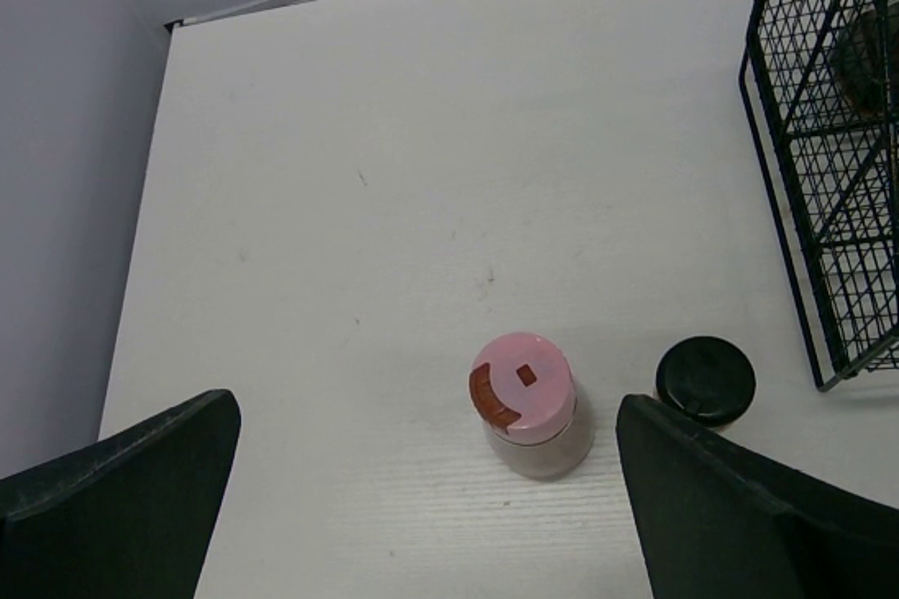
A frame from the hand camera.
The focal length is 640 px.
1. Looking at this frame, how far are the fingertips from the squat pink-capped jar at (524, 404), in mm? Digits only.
142
